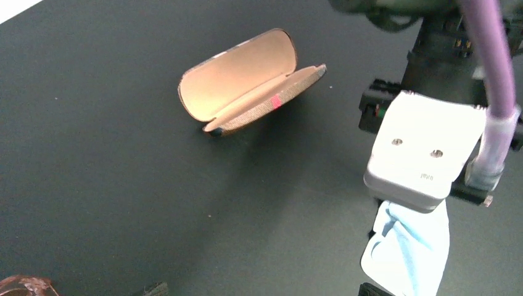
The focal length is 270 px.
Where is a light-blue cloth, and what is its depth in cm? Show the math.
Pixel: (404, 259)
Edges: (366, 248), (448, 248)
Apparent span = 448 − 366 = 82 px
True span ≈ 7.2 cm
Depth = focal length × true span ÷ apparent span = 270 × 7.2 ÷ 82 = 23.7 cm
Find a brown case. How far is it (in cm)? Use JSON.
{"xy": [247, 80], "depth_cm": 32.0}
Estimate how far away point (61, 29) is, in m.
0.366
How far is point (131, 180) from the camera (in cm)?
26.9
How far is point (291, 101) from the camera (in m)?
0.336
